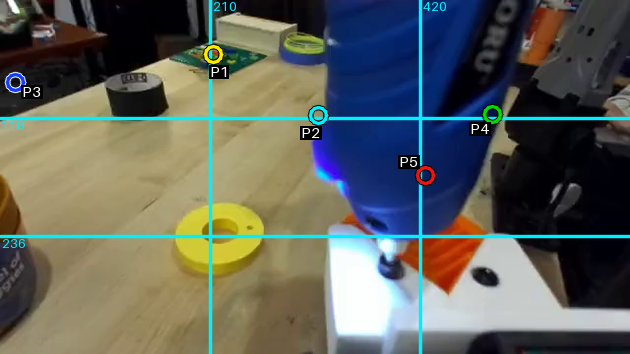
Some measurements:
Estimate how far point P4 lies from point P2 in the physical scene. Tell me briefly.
~55.4 centimeters
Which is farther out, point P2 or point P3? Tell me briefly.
The farther one is point P3.
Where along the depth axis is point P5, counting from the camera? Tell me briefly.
Depth: 10.5 centimeters.
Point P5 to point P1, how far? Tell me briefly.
Around 83.5 centimeters.
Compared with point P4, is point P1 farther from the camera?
yes
